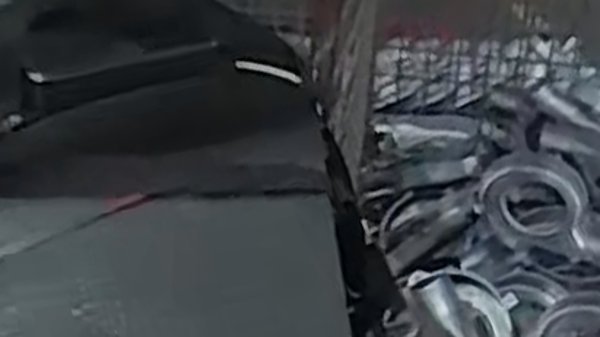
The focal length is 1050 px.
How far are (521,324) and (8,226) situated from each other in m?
0.758

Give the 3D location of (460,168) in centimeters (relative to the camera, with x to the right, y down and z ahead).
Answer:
(22.4, 0.0, 145.1)

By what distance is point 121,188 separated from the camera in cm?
60.4

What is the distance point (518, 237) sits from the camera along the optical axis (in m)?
1.298

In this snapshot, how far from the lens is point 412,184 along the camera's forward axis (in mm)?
1481

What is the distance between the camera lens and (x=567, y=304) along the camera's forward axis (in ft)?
3.919

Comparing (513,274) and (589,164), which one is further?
(589,164)

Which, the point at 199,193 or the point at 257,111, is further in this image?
the point at 257,111

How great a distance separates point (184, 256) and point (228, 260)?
0.93 inches

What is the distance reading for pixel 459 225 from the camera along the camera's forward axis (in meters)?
1.353

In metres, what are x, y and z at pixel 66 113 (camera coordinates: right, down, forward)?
(-0.141, -0.033, 0.644)

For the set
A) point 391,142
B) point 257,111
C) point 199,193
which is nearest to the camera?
point 199,193

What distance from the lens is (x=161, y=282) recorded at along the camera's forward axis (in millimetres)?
517

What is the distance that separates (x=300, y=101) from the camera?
72.1cm

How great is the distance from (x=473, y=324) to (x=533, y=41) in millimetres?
1179

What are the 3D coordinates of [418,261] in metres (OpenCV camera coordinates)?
(0.151, 0.119, 1.327)

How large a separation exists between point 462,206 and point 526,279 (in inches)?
5.69

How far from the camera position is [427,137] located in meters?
1.670

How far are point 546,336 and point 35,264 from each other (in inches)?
30.99

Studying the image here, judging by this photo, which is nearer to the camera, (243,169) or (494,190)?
(243,169)

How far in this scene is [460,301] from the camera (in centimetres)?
116.5

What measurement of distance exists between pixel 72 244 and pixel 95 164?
7.6 cm

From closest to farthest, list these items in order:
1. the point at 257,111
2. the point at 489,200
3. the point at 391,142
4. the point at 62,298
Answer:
the point at 62,298 → the point at 257,111 → the point at 489,200 → the point at 391,142
